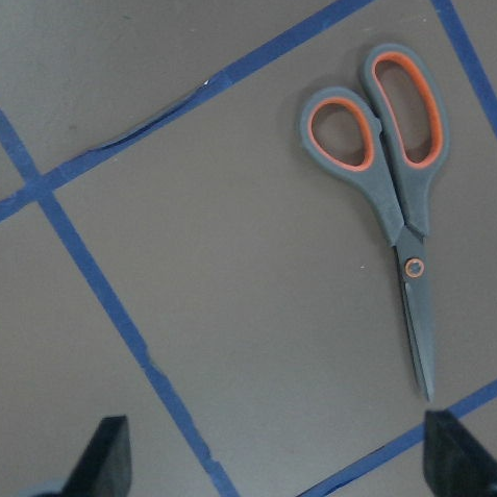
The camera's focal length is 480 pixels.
Q: On the wrist camera, does the arm need to shift up or down to be pointed dead at the scissors at column 394, row 181?
A: up
Q: Side offset from my fingertips to the scissors at column 394, row 181? No need to be exact.
A: 7 centimeters right
Q: Along the line the hand is pointing, how far ahead of the fingertips does the scissors at column 394, row 181 lie? No need to be exact.
A: 12 centimeters
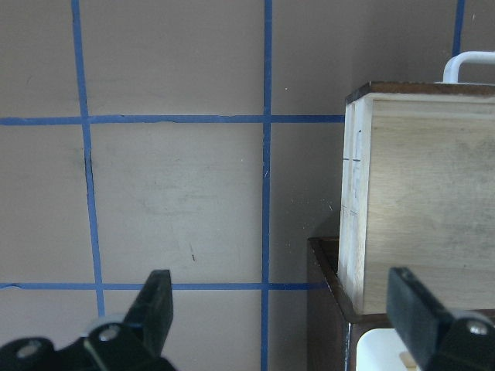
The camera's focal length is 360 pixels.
Q: On the wrist camera, does the arm need to shift up or down to be pointed dead at the white handle at column 469, row 57?
A: up
Q: Side offset from my fingertips to the white handle at column 469, row 57? No need to be exact.
A: 18 centimeters right
Q: Along the line the hand is pointing, how far ahead of the fingertips does the white handle at column 469, row 57 lie? No need to be exact.
A: 20 centimeters
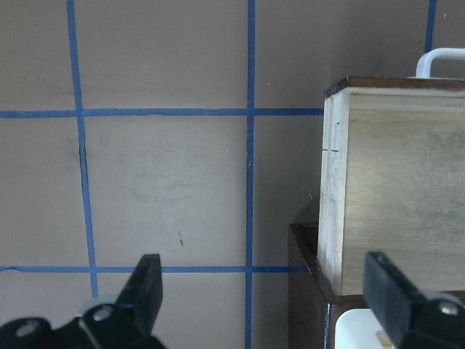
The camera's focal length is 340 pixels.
Q: On the wrist camera, does the arm need to shift up or down to be pointed dead at the white handle at column 446, row 54?
A: up
Q: Side offset from my fingertips to the white handle at column 446, row 54? No need to be exact.
A: 18 centimeters right
Q: Along the line the hand is pointing, how far ahead of the fingertips does the white handle at column 446, row 54 lie? No need to be exact.
A: 20 centimeters
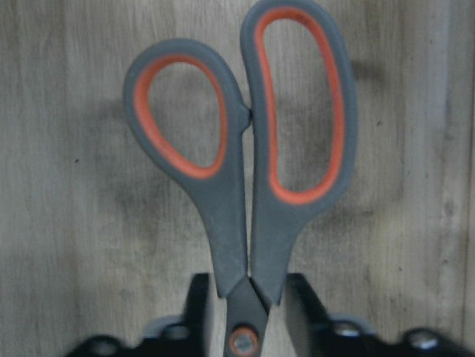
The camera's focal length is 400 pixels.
Q: On the wrist camera, does the arm need to shift up or down to be pointed dead at the handle at column 215, row 188?
A: up
Q: Side offset from my fingertips to the scissors at column 282, row 211? No need to be exact.
A: 1 centimeter right
